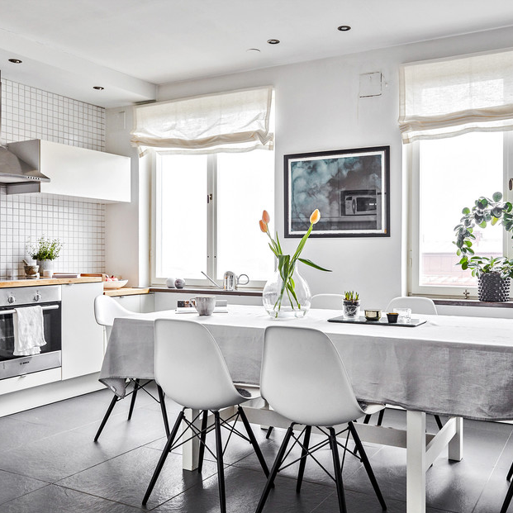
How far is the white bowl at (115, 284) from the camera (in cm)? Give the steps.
Opposite edges: (103, 284), (128, 282)
Physical size: about 22.3 cm
Apparent size = sqrt((128 - 103)^2 + (284 - 282)^2) = 25 px
Focal length: about 560 px
Distance = focal length * physical size / apparent size = 560 * 22.3 / 25 = 499.5 cm
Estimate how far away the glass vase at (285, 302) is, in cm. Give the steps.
Opposite edges: (297, 265), (297, 317)
Physical size: about 29.6 cm
Apparent size = 317 - 265 = 52 px
Distance = focal length * physical size / apparent size = 560 * 29.6 / 52 = 318.8 cm
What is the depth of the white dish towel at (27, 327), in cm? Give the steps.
Opposite edges: (28, 306), (29, 355)
Physical size: about 36.0 cm
Apparent size = sqrt((29 - 28)^2 + (355 - 306)^2) = 49 px
Distance = focal length * physical size / apparent size = 560 * 36.0 / 49 = 411.4 cm
